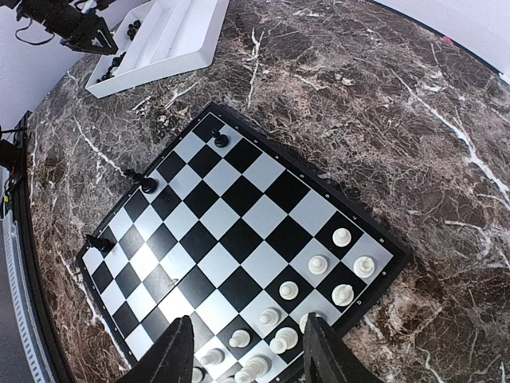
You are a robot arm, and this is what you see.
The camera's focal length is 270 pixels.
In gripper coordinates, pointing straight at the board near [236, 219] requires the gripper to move down.
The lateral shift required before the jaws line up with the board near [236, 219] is 1.2 centimetres left.
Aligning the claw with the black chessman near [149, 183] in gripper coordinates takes 11.4 centimetres left and 3.4 centimetres down.
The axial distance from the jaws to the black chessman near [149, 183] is 21.4 centimetres.
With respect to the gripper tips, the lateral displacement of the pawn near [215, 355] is 2.9 centimetres left.
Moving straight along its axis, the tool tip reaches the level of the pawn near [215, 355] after 6.7 centimetres.
